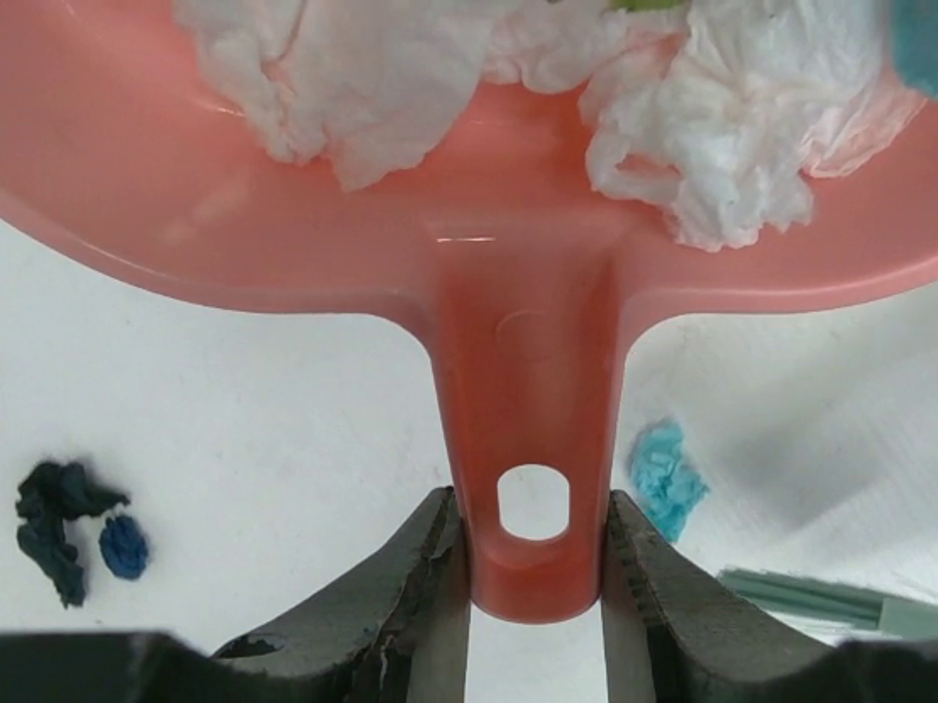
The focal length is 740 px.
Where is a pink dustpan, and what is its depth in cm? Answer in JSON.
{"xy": [41, 94], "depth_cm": 8.5}
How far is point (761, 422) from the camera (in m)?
0.370
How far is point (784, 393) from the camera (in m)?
0.366
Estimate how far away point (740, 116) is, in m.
0.092
